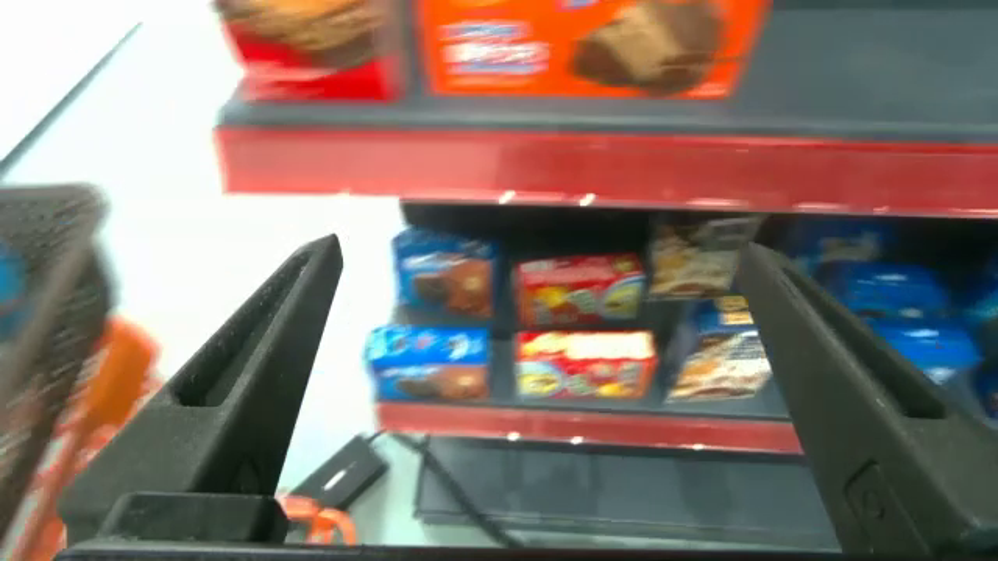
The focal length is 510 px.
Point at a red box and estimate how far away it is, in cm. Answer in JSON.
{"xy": [573, 365], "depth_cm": 55.0}
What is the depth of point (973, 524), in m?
0.063
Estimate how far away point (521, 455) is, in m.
0.909
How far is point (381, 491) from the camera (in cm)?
94.3
